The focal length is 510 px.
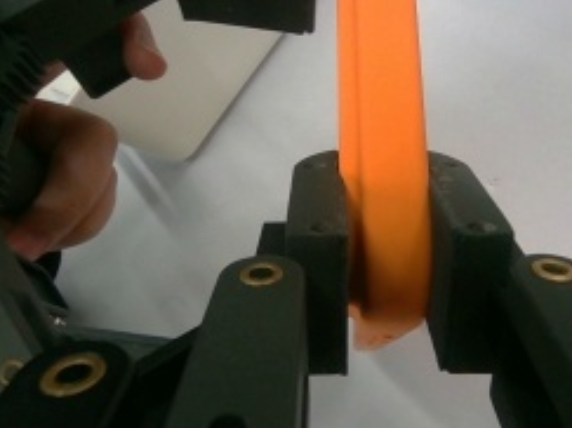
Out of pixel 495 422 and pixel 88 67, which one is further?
pixel 495 422

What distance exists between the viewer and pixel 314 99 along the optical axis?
0.30 m

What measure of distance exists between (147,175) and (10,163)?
0.20m

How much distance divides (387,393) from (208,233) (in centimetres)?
14.9

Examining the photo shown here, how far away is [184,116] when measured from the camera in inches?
12.61

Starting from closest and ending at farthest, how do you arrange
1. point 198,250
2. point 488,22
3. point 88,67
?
point 88,67, point 488,22, point 198,250

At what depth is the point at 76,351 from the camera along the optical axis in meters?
0.07

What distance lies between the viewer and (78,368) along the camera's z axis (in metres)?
0.07

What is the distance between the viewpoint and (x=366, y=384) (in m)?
0.24

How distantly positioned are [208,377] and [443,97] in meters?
0.23

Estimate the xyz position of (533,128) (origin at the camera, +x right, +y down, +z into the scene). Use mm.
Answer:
(114, -40, 225)

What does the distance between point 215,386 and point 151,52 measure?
0.14 m

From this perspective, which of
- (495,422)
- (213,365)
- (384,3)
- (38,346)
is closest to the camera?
(213,365)

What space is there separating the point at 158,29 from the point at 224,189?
101mm

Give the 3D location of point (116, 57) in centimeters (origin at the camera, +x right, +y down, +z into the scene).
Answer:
(-5.4, -5.1, 17.1)

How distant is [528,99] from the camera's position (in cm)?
22.9

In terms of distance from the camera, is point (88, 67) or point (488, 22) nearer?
point (88, 67)

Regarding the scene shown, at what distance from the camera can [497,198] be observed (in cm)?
22.6

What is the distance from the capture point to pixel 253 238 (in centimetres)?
30.3

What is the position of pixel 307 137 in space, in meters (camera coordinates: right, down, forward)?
(0.013, -0.045, 0.300)

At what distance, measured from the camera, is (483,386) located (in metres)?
0.21

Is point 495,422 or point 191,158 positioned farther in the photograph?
point 191,158

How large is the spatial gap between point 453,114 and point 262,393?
0.744 ft
